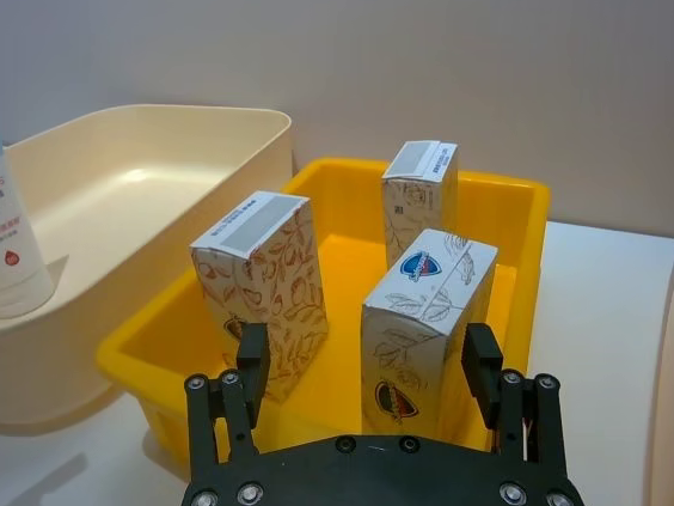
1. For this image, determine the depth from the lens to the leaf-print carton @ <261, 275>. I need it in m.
Maybe 0.220 m.
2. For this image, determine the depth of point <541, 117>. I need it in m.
Maybe 0.378 m.
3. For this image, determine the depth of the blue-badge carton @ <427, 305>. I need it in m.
Maybe 0.171 m.
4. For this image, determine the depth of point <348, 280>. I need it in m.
Maybe 0.358 m.
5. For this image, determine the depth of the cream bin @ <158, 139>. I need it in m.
Maybe 0.528 m.
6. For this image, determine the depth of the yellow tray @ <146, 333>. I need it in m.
Maybe 0.226 m.
